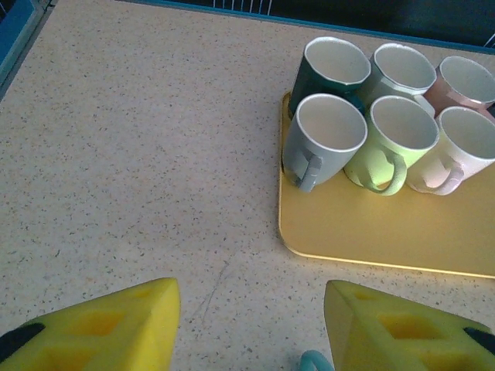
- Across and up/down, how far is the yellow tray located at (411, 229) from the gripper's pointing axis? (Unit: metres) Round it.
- The gripper should go 0.21 metres right and 0.16 metres down.
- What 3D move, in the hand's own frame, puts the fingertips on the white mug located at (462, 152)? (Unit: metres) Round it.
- Measured from the fingertips in the end effector's frame, the white mug located at (462, 152) lies 0.23 metres right, 0.04 metres down and 0.25 metres forward.
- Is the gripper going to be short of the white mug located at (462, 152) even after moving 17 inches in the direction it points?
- no
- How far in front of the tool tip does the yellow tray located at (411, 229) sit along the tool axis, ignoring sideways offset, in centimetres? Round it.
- The yellow tray located at (411, 229): 26 centimetres.
